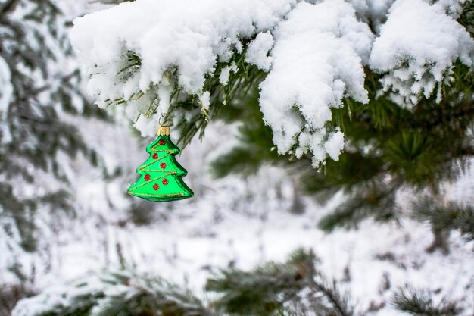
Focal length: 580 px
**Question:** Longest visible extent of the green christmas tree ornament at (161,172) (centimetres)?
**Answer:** 9.0cm.

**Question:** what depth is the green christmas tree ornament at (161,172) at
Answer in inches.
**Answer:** 27.1in.

